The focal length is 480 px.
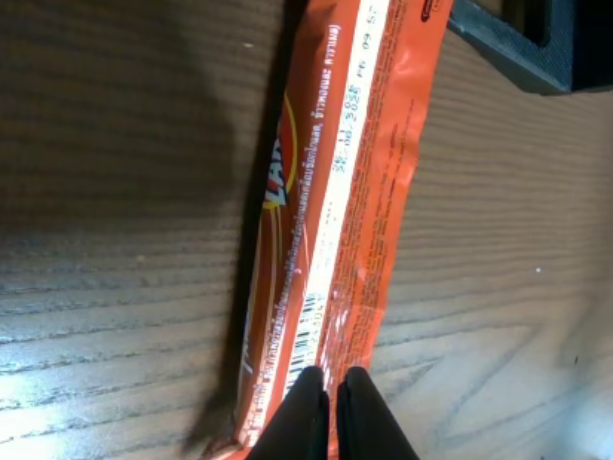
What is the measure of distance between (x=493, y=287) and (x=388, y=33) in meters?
0.156

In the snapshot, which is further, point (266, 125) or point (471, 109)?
point (471, 109)

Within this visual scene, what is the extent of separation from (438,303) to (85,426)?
0.142 meters

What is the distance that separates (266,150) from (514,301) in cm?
18.6

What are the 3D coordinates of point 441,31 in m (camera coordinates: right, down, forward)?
(0.039, -0.056, 0.134)

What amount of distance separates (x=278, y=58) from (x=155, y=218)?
52mm

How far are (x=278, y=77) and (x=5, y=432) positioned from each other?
10.6 centimetres

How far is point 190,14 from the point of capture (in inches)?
4.33

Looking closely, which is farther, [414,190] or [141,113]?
[414,190]

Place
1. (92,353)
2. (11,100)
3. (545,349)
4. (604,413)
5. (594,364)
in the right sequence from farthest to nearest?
1. (604,413)
2. (594,364)
3. (545,349)
4. (92,353)
5. (11,100)

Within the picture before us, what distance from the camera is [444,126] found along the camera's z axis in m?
0.179

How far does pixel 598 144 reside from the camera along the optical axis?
277 millimetres

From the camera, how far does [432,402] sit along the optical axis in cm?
22.7

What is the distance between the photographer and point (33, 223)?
0.334 feet

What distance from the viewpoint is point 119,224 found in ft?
0.371

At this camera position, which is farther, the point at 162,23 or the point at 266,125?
the point at 266,125

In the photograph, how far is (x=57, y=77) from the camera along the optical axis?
97mm

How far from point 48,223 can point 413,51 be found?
9.9 centimetres

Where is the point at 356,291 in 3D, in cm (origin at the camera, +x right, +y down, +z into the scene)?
(1.5, 1.8, 14.2)

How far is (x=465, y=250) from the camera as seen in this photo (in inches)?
8.30

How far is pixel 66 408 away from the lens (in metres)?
0.116

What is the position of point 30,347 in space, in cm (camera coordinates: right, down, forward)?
(-6.0, 2.6, 10.8)

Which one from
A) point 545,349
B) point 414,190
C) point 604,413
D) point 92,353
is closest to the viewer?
point 92,353
